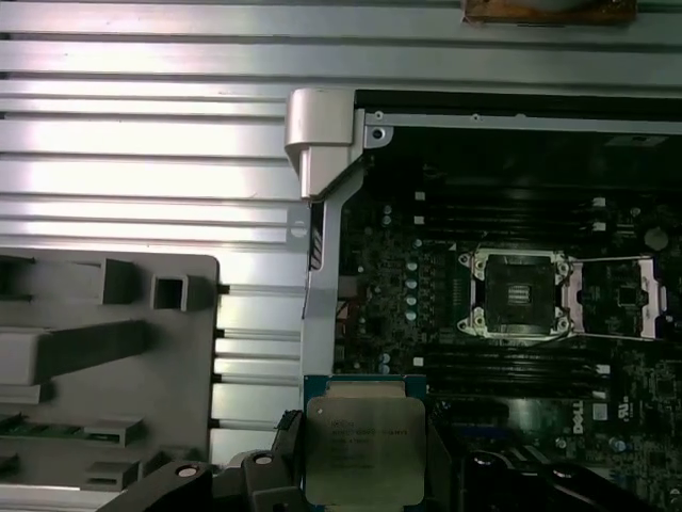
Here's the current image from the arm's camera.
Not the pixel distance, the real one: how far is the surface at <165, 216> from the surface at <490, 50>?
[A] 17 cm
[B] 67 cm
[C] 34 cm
C
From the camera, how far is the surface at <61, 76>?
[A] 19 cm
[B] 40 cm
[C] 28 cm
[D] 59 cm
B
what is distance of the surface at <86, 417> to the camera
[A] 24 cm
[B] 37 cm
B
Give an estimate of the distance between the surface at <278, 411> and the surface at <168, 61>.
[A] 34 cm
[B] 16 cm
A
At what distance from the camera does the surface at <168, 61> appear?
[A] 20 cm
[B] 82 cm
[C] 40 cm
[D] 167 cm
C
